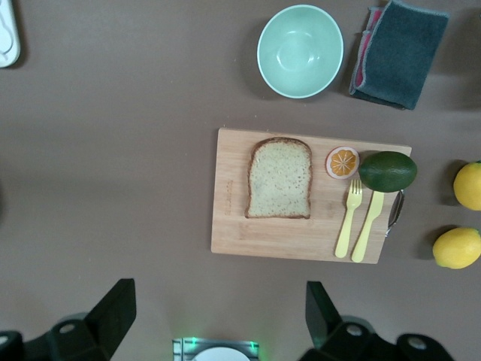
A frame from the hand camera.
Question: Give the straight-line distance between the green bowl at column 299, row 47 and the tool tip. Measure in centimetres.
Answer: From the fingertips, the distance to the green bowl at column 299, row 47 comes to 38.7 cm.

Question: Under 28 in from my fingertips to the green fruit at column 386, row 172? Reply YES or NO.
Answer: YES

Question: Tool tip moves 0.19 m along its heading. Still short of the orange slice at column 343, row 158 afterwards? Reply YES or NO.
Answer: YES

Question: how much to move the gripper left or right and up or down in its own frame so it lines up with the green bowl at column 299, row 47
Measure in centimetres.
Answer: In the tool frame, pointing the fingers straight at the green bowl at column 299, row 47 calls for a shift of 9.9 cm right and 22.8 cm up.

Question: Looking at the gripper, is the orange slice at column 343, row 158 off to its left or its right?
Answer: In this image, the orange slice at column 343, row 158 sits on the gripper's right.

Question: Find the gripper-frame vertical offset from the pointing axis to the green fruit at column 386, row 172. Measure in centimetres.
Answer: The gripper's vertical error to the green fruit at column 386, row 172, expressed in its own frame, is 4.1 cm up.

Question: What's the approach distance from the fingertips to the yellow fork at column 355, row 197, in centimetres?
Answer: Along the tool axis, the yellow fork at column 355, row 197 sits beyond the tool tip by 34.6 cm.

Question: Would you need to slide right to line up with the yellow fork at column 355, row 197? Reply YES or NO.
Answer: YES

